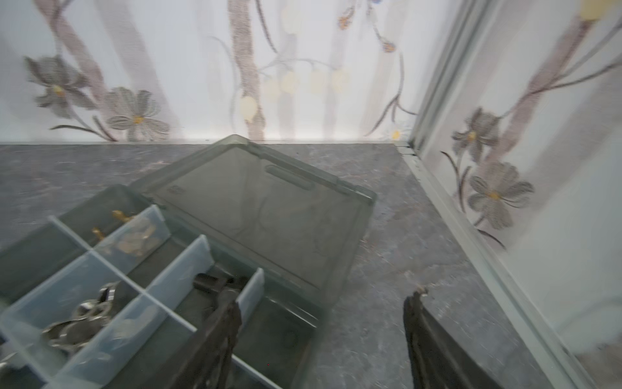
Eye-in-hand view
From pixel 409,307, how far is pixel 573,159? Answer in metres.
Approximately 0.347 metres.
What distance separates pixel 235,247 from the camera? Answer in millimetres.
It's 288 millimetres away.
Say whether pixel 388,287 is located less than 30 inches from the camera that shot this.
yep
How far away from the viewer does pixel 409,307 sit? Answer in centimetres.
9.3 centimetres, roughly.
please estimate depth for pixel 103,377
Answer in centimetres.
Around 17.7 centimetres.
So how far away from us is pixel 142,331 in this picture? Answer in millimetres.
196 millimetres from the camera.
